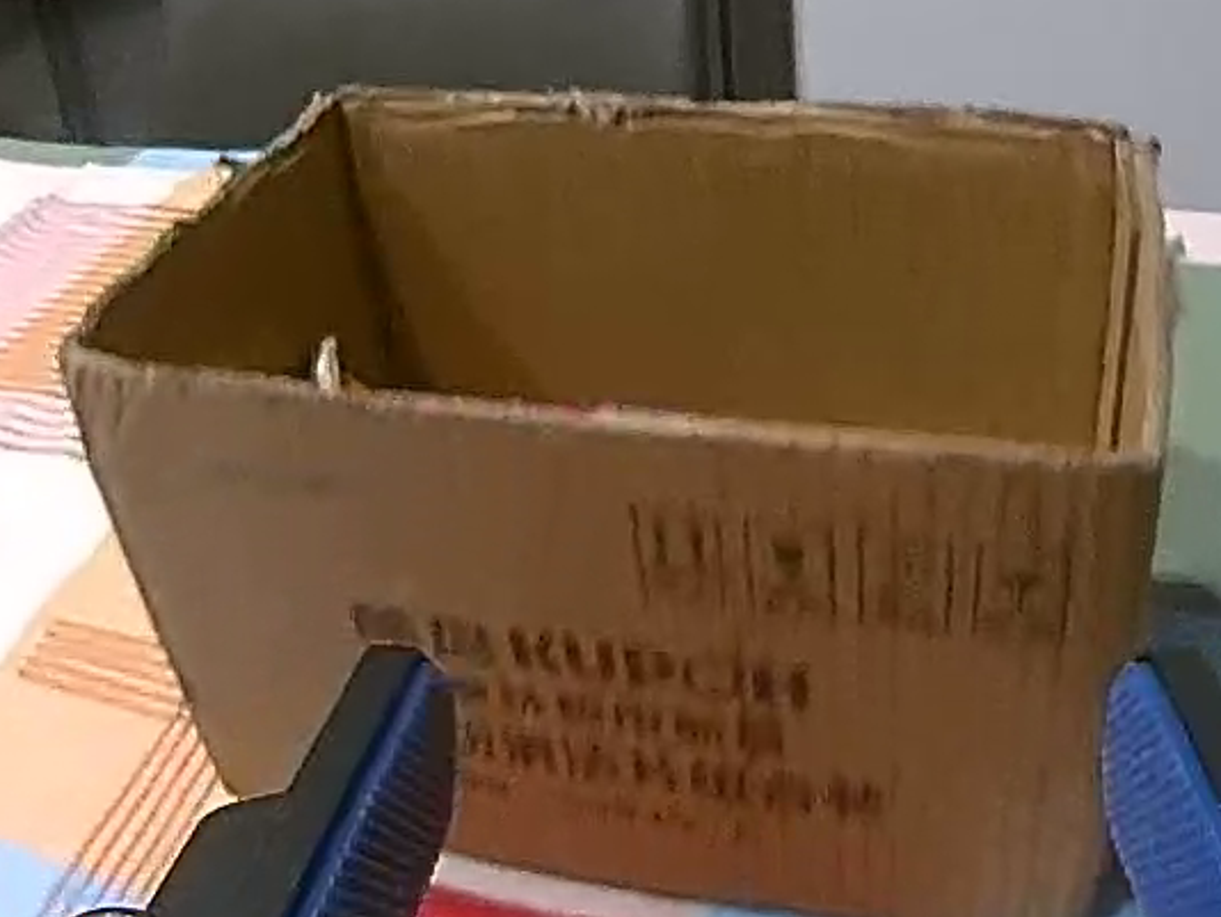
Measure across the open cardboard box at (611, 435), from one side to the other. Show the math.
Real size: about 20.4 cm
Edges: (575, 879), (640, 99)
Size in the image = sqrt((640 - 575)^2 + (879 - 99)^2) = 783 px
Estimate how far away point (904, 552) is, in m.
0.247
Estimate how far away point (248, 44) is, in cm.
78.7
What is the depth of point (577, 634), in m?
0.277
